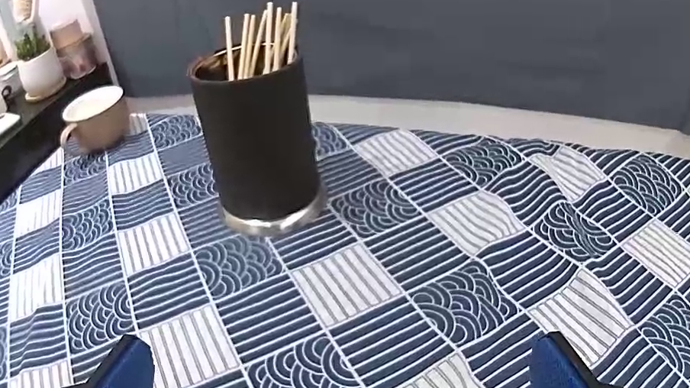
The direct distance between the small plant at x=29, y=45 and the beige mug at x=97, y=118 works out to 23.7 cm.
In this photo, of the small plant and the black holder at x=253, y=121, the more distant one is the small plant.
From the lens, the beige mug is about 59.7 cm away.
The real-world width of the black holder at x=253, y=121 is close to 9.9 cm.
